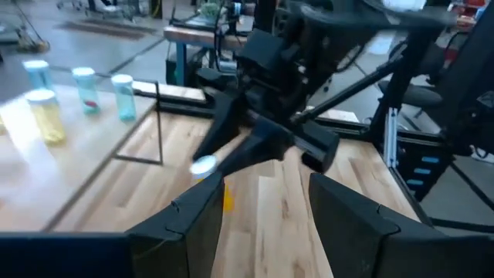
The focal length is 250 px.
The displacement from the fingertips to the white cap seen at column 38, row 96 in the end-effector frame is 24.4 cm to the left, 0.8 cm up and 17.8 cm forward.
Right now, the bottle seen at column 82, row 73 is 35.7 cm from the gripper tips.
